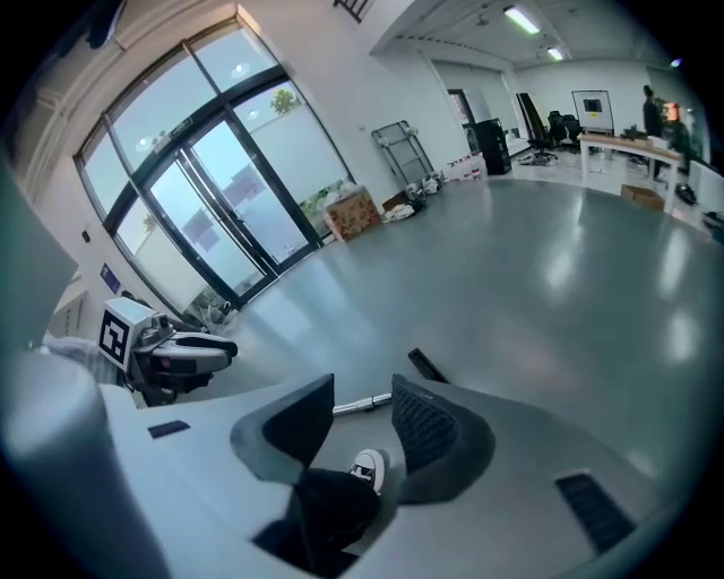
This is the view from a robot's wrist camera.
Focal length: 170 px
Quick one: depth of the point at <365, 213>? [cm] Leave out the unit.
210.2
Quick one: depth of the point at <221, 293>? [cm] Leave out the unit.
219.3
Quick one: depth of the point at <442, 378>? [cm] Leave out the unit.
49.1
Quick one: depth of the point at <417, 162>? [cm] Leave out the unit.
206.3
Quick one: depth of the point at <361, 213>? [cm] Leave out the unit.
207.7
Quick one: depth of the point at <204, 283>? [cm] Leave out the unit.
206.4
